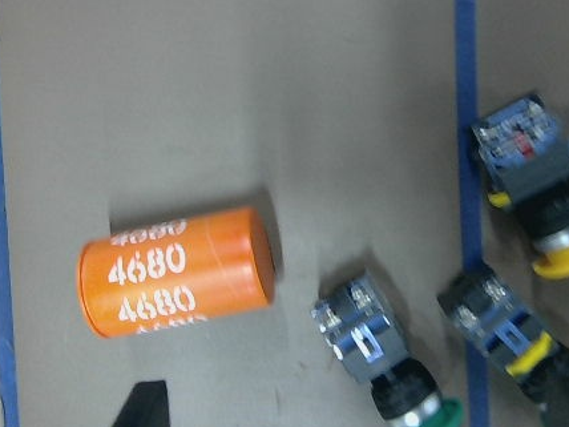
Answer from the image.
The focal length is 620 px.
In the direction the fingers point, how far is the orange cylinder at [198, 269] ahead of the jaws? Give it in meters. I'd say 0.100 m.
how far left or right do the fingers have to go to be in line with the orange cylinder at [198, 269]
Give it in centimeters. It comes to 5.7 cm left.
